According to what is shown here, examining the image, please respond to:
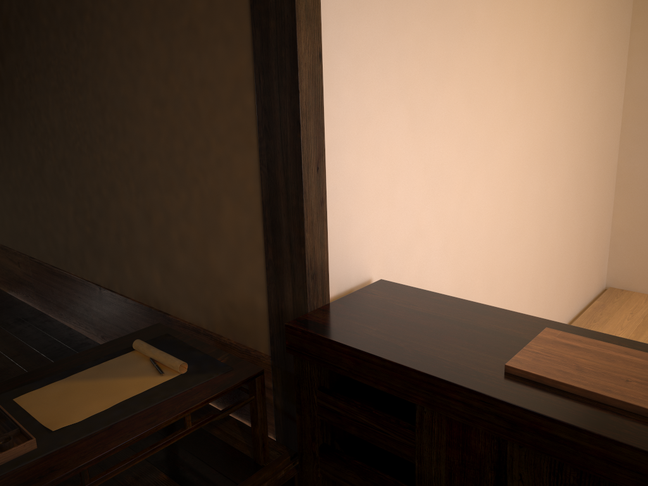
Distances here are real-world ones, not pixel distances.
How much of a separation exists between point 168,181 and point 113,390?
80 centimetres

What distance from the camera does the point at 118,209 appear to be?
2422 millimetres

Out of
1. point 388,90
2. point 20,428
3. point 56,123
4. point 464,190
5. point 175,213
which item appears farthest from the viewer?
point 56,123

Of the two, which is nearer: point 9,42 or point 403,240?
point 403,240

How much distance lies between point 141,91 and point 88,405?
114 centimetres

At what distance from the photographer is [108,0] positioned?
2143 millimetres

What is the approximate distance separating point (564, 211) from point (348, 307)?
2.32 metres

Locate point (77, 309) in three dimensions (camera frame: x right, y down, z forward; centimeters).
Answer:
(-127, 43, 290)

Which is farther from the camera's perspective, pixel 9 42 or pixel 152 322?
pixel 9 42

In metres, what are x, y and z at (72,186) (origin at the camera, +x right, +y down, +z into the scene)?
(-1.20, -0.19, 2.67)

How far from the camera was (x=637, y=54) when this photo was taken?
13.4 feet

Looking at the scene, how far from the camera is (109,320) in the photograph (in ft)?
8.78

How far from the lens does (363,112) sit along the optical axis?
186 centimetres

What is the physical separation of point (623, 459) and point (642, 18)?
12.8 ft

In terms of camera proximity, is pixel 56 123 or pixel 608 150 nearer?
pixel 56 123

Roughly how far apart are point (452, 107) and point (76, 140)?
167 cm

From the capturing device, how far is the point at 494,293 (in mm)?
2885

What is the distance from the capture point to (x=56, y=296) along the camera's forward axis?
305 centimetres

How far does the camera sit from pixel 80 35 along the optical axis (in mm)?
2337

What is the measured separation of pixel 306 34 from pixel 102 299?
1.75m

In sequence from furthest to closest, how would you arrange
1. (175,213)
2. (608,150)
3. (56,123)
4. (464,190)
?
1. (608,150)
2. (56,123)
3. (464,190)
4. (175,213)

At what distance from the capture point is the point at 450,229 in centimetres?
243

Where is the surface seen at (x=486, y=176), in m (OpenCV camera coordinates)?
(0.76, -0.24, 2.62)
